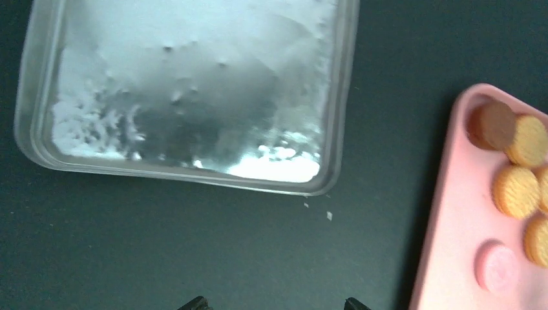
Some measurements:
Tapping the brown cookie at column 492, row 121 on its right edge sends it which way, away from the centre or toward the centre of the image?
toward the centre
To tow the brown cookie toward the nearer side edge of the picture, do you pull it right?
yes
